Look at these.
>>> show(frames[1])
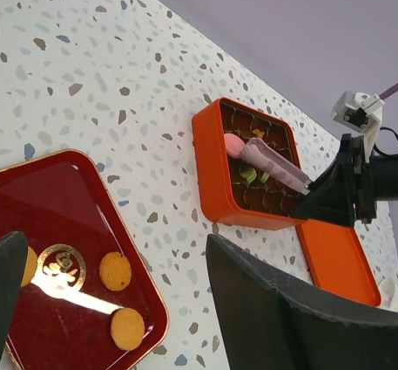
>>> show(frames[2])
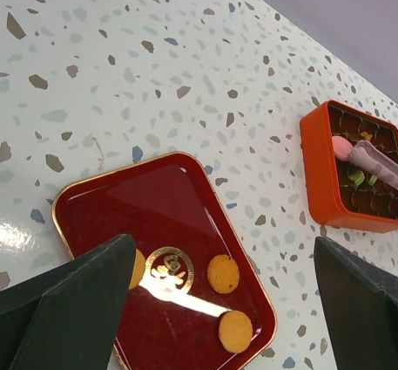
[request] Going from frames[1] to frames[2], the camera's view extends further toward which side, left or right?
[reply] left
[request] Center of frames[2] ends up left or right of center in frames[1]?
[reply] left
